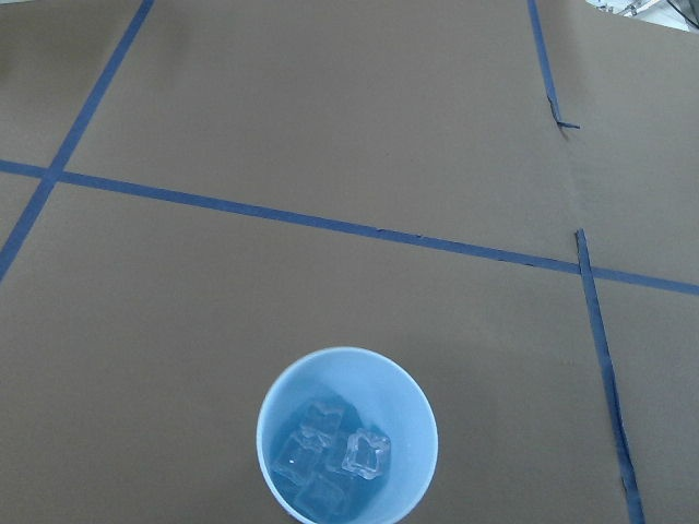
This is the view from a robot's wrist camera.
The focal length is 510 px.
Of the spot at pixel <519, 473> and the spot at pixel <9, 142>, the one with the larger depth is the spot at pixel <9, 142>.
The distance from the camera to the spot at pixel <416, 463> comes out to 22.4 cm.
The range from the camera to the spot at pixel <694, 34> is 63.0 cm.
Looking through the camera, the spot at pixel <160, 477> is about 26.5 cm away.
The estimated distance from the spot at pixel <9, 142> to the spot at pixel <519, 473> is 40.8 cm.
